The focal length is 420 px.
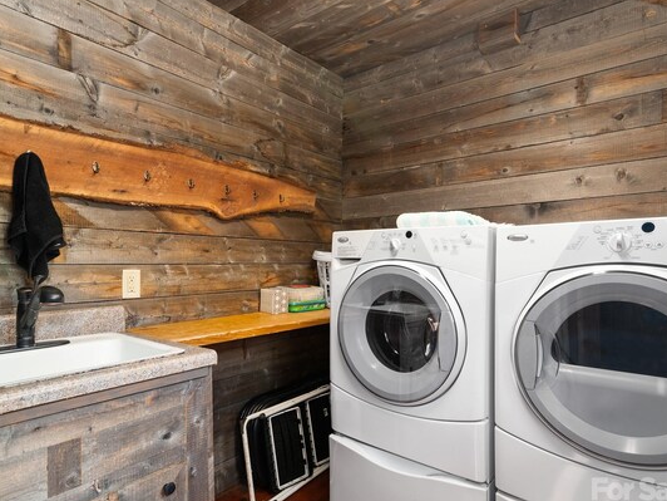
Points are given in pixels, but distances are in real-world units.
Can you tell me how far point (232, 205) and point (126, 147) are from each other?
0.56 meters

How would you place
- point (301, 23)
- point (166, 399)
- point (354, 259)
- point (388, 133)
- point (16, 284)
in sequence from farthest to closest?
point (388, 133), point (301, 23), point (354, 259), point (16, 284), point (166, 399)

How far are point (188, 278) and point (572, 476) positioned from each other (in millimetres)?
1585

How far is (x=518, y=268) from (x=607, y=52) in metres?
1.27

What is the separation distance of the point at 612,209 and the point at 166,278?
6.52 feet

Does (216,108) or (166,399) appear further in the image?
(216,108)

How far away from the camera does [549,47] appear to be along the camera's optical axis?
2.06 m

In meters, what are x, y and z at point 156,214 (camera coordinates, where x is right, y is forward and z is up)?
(-0.75, 1.75, 0.15)

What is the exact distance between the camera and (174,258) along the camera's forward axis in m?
1.82

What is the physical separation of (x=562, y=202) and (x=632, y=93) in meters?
0.53

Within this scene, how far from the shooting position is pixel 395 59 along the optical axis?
2520mm

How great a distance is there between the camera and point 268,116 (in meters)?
2.26

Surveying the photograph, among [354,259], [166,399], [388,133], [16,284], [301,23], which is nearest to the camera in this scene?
[166,399]

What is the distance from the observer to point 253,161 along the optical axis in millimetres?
2172

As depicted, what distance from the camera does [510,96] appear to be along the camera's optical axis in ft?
7.12

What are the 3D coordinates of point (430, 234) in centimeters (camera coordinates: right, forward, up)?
(35, 153, 6)

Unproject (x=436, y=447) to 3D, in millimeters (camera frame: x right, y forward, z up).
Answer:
(363, 1492, -695)

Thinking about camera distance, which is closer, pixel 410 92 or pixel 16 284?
pixel 16 284

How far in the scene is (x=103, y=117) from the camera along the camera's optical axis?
5.20 feet

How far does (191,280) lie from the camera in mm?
1878

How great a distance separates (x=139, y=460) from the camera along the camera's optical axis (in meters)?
1.09

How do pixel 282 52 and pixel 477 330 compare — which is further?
pixel 282 52

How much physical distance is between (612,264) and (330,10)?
1664 millimetres
